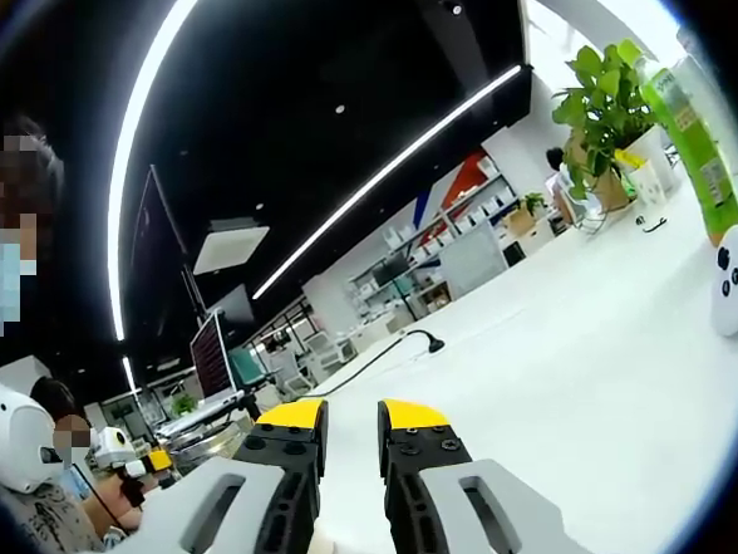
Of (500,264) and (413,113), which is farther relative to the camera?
(413,113)

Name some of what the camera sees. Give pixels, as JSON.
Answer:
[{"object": "green bottle", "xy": [695, 118]}]

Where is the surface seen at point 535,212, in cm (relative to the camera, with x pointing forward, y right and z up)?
(238.8, 180.0, 69.0)

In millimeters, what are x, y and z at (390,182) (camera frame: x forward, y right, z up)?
(4612, 413, 1718)

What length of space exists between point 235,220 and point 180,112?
5.513 feet

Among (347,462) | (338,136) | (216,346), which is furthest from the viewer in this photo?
(338,136)

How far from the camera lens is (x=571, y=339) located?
217 mm

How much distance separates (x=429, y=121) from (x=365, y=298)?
3.54m

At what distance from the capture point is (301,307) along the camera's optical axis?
204.52 inches

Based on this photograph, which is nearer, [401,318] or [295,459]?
[295,459]

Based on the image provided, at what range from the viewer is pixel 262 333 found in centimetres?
496.5

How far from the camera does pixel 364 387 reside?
0.57m

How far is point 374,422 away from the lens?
1.103ft

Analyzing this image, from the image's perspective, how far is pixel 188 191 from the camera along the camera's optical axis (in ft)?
7.38

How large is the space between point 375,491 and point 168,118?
2.53 meters

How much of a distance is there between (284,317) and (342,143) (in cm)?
353.2

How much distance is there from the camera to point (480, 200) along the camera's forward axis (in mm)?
4534

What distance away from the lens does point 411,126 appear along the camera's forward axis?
3.35m
